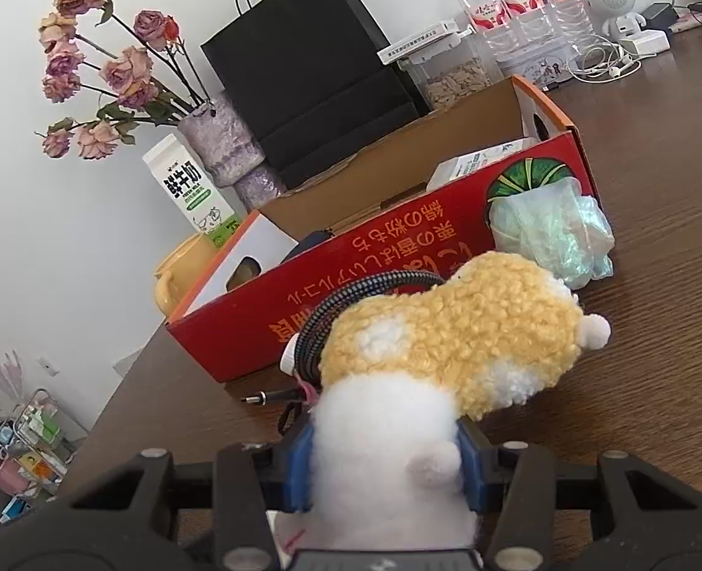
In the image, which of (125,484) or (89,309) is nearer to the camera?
(125,484)

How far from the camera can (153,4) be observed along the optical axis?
0.701 meters

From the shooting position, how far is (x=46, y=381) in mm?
1516

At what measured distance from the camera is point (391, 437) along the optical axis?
0.108m

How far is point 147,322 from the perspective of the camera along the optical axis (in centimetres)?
118.4

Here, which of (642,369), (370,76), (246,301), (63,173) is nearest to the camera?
(642,369)

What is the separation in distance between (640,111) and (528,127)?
0.115 meters

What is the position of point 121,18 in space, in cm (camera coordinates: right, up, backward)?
(-46.2, 53.2, -72.1)

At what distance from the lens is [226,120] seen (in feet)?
2.330

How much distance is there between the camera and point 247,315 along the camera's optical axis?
0.323m

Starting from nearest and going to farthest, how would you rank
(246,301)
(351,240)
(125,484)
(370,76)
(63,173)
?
1. (125,484)
2. (351,240)
3. (246,301)
4. (370,76)
5. (63,173)

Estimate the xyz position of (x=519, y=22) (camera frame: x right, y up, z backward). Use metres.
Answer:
(0.243, 0.400, -0.579)

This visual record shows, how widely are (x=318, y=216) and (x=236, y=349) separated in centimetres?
22.1

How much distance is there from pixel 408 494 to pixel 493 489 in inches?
0.86

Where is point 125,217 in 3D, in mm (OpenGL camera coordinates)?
(-535, 167, -994)

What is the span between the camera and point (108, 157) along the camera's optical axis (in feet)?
2.997

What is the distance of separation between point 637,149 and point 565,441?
261mm

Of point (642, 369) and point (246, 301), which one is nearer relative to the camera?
point (642, 369)

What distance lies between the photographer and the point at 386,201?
492mm

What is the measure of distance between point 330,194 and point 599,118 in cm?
29.6

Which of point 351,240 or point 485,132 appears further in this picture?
point 485,132

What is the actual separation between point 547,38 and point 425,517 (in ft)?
2.173

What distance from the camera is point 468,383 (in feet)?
0.434
